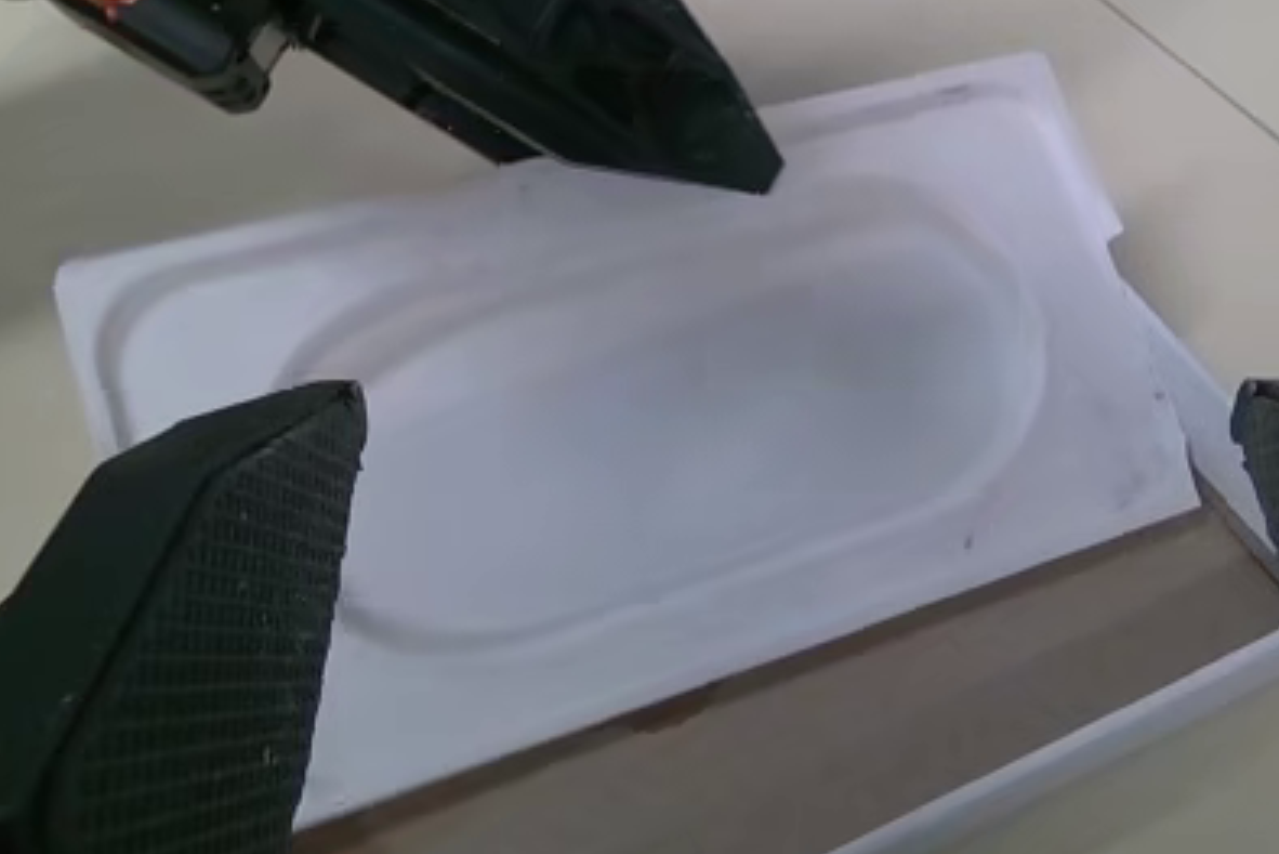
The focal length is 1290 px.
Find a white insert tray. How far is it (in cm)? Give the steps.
Position in the image: (546, 323)
Edges: (551, 167), (721, 675)
Apparent span = √((721 − 551)² + (675 − 167)²) = 536 px
Physical span ≈ 8.0 cm
Distance from the camera = focal length × physical span ÷ apparent span = 1290 × 8.0 ÷ 536 = 19.3 cm
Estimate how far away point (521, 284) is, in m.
0.19
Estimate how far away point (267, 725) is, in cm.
7.9
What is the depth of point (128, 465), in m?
0.08
